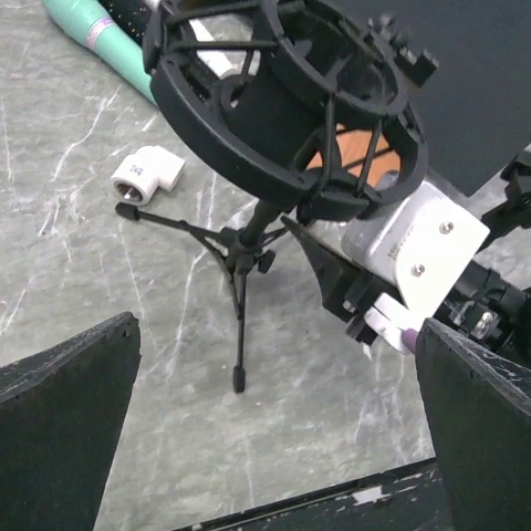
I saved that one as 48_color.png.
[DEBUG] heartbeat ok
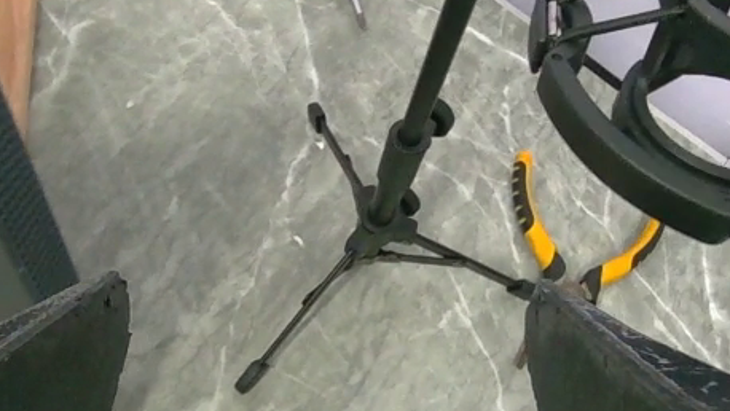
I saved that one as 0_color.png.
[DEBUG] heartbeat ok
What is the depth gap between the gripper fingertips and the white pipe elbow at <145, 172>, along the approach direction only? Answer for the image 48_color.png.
Roughly 0.253m.

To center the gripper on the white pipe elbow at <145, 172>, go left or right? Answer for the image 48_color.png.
Hmm, left.

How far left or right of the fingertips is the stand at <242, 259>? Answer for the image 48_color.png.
0.041m left, approximately.

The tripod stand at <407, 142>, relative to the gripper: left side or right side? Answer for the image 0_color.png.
right

